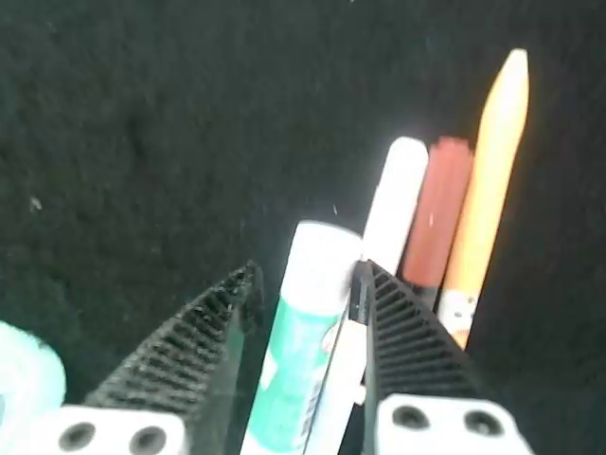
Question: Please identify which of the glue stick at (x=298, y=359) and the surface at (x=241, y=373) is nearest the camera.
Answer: the glue stick at (x=298, y=359)

